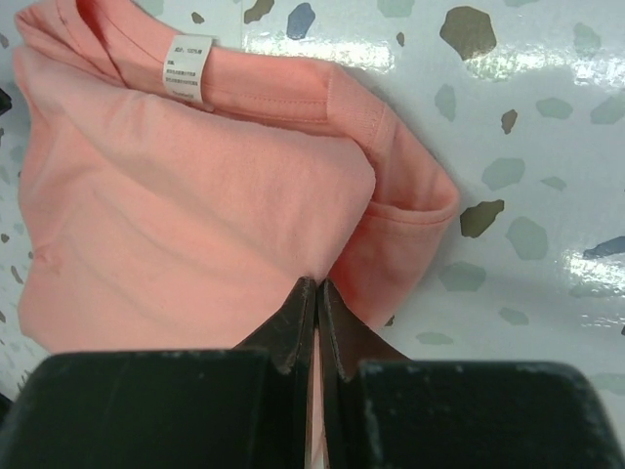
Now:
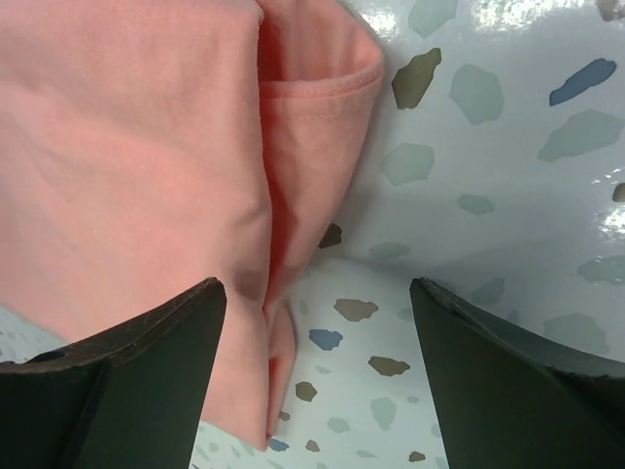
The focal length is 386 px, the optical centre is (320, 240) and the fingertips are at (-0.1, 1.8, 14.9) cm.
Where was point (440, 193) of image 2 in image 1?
[486, 303]
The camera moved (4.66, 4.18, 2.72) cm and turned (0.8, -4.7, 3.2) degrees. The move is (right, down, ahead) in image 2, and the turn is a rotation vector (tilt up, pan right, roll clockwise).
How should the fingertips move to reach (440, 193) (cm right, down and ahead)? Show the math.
Same point in image 1: (486, 303)
Lens distortion: small
Corrected for the turn = (486, 303) rotated by (-0.8, 4.7, -3.2) degrees = (529, 301)
Disparity in y = 301 - 193 = 108 px
Pixels from centre = 301 - 240 = 61 px
Depth = (focal length * move down - pixels from centre * move ahead) / disparity = (386 * 4.18 - 61 * 2.72) / 108 = (1613.48 - 165.92) / 108 = 1447.56 / 108 = 13.4 cm
Right of the camera = (x - centre x) * depth / focal length = (440 - 320) * 13.4 / 386 = 4.2 cm
Down from the camera = (y - centre y) * depth / focal length = (193 - 240) * 13.4 / 386 = -1.6 cm
From the fingertips = (right, down, depth) - fingertips = (4.2, -1.6, 13.4) - (-0.1, 1.8, 14.9) = (4.3, -3.4, -1.5) cm
Is that point where the fingertips would close? no
